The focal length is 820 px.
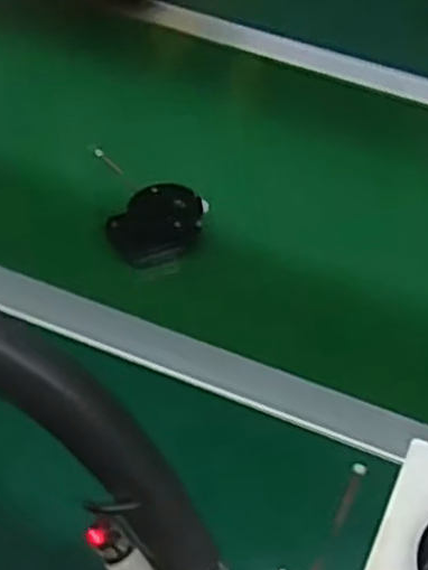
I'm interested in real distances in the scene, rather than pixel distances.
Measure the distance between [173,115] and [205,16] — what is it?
12.0 cm

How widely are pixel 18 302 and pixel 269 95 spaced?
1.553ft

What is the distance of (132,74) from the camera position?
1.040 metres

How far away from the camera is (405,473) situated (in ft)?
1.813

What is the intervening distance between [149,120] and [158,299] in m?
0.240

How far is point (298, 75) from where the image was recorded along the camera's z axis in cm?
100.0

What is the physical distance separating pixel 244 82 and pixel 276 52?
5.1 centimetres

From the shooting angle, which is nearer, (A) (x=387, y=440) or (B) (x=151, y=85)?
(A) (x=387, y=440)

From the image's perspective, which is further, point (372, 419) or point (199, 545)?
point (372, 419)

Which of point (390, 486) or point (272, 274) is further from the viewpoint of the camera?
point (272, 274)

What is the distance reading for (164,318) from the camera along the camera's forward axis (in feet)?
3.102

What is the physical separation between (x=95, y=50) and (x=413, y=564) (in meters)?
0.759

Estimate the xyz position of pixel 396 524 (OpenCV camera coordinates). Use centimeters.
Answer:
(12.1, 16.0, 52.1)

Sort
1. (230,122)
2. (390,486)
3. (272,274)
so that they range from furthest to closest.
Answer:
(230,122), (272,274), (390,486)

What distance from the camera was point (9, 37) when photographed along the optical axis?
3.438 feet

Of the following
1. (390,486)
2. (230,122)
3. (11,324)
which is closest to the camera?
(390,486)

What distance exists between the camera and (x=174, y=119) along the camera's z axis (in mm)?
1046

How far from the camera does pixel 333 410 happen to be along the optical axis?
0.599 metres

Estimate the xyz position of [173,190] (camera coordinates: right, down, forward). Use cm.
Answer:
(-3.3, -7.8, 72.0)

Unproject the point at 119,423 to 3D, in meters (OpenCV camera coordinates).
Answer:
(-0.039, 0.059, 0.344)

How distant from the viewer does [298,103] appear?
100.8cm

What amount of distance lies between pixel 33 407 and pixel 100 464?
3.7 centimetres

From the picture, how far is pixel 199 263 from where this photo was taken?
0.964 m
